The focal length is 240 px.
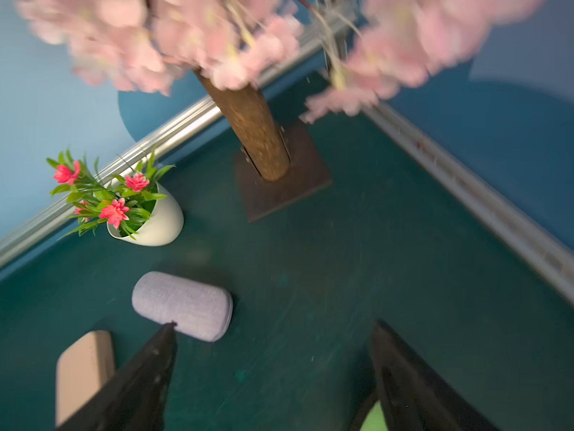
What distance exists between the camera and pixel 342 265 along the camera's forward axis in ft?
1.07

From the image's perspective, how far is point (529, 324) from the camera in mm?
259

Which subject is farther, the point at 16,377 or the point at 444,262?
the point at 16,377

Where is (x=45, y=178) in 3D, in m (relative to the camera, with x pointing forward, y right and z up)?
(0.418, -0.466, 0.066)

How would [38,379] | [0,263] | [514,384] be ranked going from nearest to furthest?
[514,384] < [38,379] < [0,263]

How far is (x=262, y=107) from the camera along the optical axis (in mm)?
294

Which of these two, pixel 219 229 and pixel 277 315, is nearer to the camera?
pixel 277 315

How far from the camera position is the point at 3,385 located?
377 mm

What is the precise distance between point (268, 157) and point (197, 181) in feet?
0.59

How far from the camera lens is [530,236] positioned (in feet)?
0.95

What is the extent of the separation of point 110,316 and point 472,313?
0.50 metres

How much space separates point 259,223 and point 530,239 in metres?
0.32

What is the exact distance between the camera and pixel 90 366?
32.2 cm

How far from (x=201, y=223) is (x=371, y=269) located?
0.913ft

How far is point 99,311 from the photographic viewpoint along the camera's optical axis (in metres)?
0.39

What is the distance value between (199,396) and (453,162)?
43.8cm

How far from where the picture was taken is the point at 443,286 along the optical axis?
0.29 m

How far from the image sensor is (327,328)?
299 millimetres

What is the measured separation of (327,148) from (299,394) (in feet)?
1.07

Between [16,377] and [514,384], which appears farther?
[16,377]

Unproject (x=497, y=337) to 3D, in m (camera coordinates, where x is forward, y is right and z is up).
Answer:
(0.259, 0.205, -0.112)

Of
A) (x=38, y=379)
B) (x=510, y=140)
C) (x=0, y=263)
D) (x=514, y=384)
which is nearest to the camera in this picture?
(x=514, y=384)

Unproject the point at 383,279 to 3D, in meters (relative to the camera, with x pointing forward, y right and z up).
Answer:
(0.306, 0.115, -0.072)
